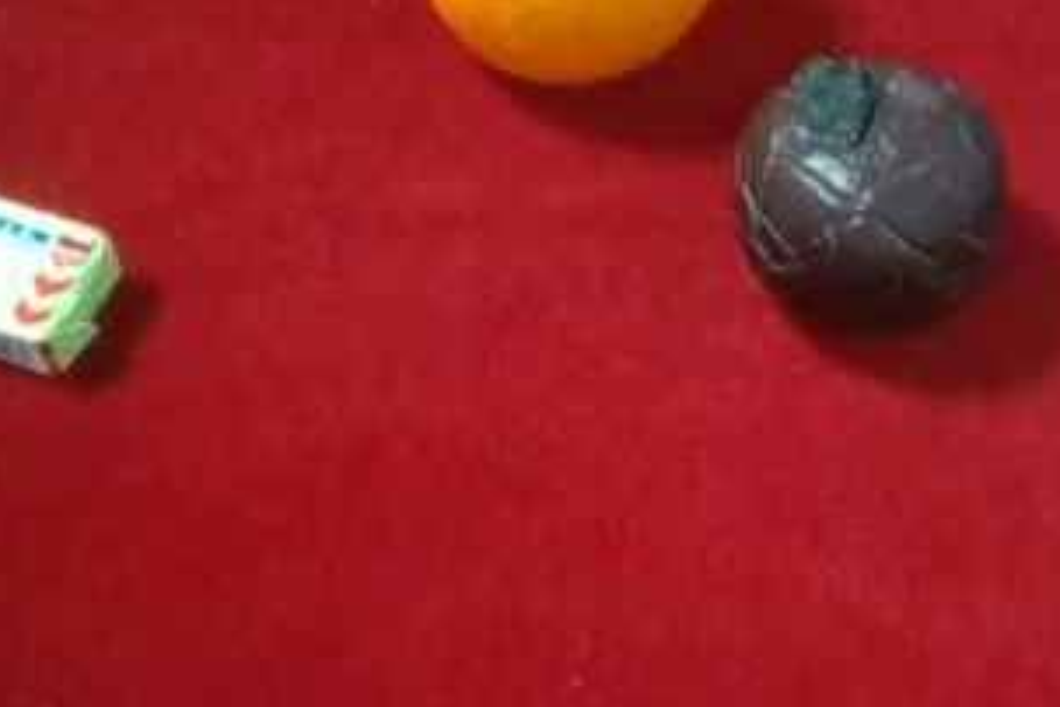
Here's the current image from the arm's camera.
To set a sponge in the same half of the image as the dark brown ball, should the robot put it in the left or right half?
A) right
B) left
A
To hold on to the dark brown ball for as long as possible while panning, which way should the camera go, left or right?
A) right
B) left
A
